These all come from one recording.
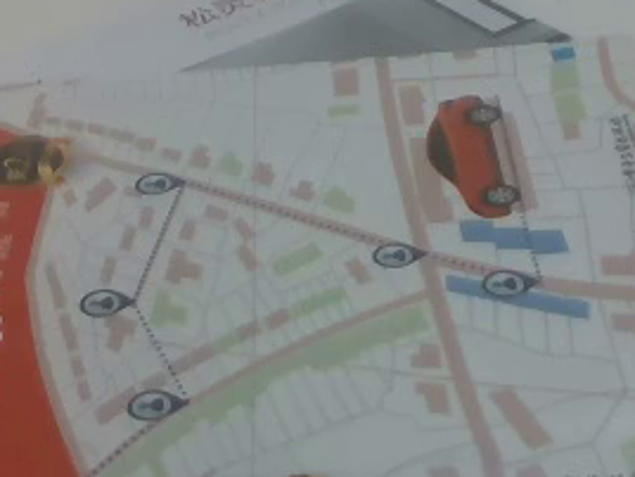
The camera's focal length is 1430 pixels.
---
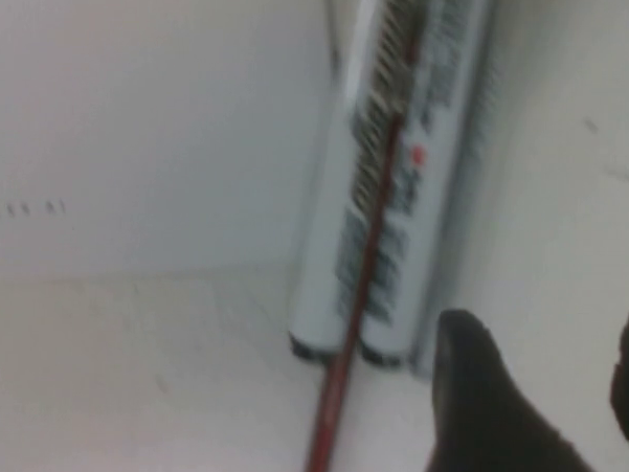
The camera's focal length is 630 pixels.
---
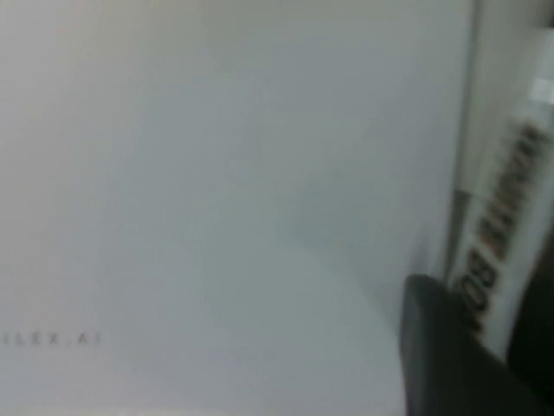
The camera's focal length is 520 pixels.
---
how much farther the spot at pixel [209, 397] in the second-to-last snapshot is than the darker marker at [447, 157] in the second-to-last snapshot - 3.0cm
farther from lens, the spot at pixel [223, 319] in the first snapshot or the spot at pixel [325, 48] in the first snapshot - the spot at pixel [325, 48] in the first snapshot
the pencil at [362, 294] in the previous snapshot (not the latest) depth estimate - 18.6cm
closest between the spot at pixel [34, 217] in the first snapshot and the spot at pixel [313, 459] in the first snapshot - the spot at pixel [313, 459] in the first snapshot
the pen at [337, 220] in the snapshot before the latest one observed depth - 18.3cm
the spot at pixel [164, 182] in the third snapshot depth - 12.7cm
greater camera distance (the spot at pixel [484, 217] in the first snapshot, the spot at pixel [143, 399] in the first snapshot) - the spot at pixel [484, 217] in the first snapshot
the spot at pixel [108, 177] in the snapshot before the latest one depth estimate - 19.0cm
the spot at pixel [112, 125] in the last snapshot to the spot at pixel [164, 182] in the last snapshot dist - 1.8cm
